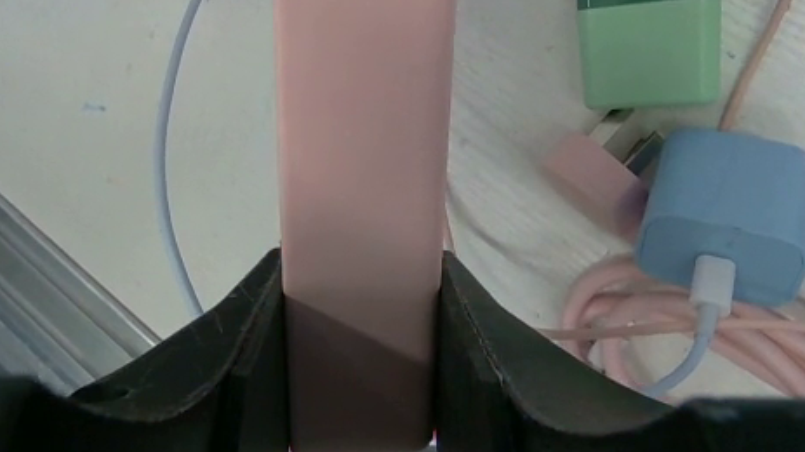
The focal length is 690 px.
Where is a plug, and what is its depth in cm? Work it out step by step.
Pixel: (647, 13)
Edges: (578, 8), (720, 8)
Size in the image = 720 - 578 = 142 px
Real size ~ 4.1 cm
Depth = focal length * real size / size in the image = 690 * 4.1 / 142 = 19.9 cm
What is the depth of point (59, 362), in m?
0.378
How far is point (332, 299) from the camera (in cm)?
11.5
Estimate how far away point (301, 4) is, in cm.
9.8
